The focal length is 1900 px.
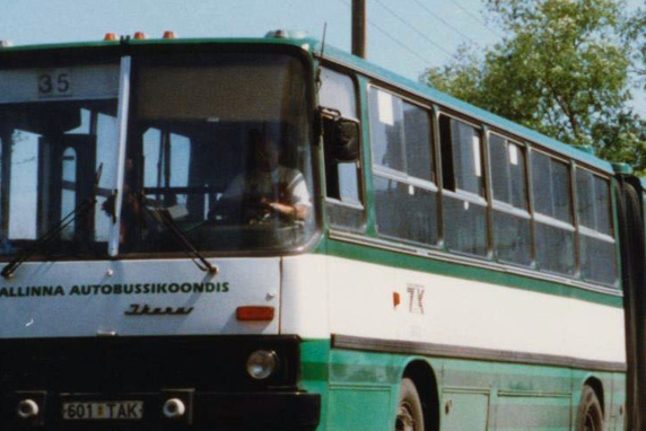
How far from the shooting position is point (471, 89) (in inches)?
2414

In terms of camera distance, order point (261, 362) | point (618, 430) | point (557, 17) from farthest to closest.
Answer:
point (557, 17)
point (618, 430)
point (261, 362)

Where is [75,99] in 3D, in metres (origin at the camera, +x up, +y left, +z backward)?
(0.68, 1.47, -11.27)

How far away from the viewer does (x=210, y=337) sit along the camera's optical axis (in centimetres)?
1083

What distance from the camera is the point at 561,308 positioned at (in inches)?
641

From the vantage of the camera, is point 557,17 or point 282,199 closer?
point 282,199

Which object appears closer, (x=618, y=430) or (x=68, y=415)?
(x=68, y=415)

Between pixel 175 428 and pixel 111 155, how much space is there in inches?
64.6

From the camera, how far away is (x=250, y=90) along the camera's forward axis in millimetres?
11176

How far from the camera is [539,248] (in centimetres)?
1584

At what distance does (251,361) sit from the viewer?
10.8 metres

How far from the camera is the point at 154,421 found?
10.8 meters

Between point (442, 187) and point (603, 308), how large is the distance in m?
4.55

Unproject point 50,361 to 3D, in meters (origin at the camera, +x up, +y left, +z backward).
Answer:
(-0.85, 1.58, -11.04)

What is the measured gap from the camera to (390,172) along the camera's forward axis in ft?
41.3

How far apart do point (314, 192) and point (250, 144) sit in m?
0.47

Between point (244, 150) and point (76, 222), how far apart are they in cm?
107

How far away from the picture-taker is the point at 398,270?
40.9 feet

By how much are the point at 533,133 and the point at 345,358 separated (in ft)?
18.7

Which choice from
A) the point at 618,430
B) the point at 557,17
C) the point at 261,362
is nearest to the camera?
the point at 261,362

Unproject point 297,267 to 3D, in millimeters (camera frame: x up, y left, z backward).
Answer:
(-301, 146, -10903)

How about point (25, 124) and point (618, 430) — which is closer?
point (25, 124)

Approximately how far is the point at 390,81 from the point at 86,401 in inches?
130
